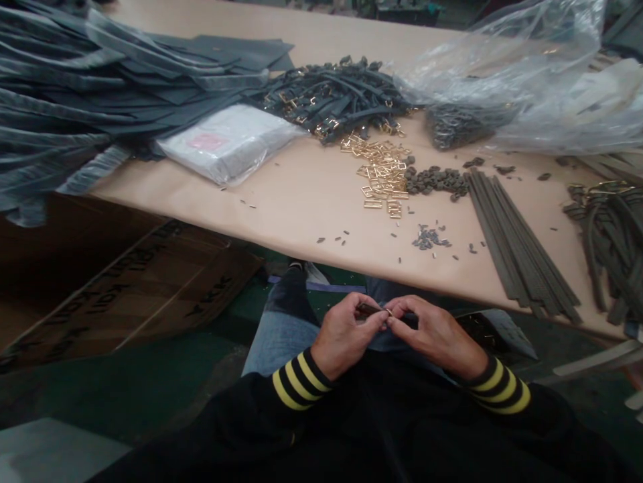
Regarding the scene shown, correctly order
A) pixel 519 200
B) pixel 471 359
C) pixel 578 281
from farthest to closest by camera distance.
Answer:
1. pixel 519 200
2. pixel 578 281
3. pixel 471 359

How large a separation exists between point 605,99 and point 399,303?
0.546 metres

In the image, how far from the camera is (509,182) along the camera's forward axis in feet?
1.162

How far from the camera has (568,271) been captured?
0.256 metres

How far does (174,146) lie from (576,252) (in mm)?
687

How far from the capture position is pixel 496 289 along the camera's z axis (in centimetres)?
25.5

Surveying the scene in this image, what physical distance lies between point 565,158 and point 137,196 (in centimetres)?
80.8

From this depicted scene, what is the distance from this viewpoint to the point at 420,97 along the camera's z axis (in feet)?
1.463

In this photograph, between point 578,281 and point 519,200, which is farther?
point 519,200

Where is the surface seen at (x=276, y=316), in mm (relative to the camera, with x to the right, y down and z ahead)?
(-102, 241, 523)

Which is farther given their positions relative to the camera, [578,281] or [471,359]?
[578,281]

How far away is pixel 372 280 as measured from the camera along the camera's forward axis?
1.207 feet

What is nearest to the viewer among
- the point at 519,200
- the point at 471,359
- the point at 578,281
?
the point at 471,359

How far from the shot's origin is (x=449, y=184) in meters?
0.348

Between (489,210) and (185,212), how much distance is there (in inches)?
19.56

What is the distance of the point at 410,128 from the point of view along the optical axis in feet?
1.516

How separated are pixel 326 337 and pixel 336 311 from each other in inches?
1.36

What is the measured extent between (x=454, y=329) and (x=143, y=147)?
628 millimetres

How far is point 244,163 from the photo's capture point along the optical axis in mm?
403

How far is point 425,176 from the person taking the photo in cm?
36.4

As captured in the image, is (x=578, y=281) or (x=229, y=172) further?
(x=229, y=172)

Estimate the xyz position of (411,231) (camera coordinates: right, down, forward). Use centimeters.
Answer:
(14.2, -1.9, 31.5)

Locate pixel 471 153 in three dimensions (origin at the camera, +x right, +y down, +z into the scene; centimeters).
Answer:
(30.7, -23.8, 40.0)
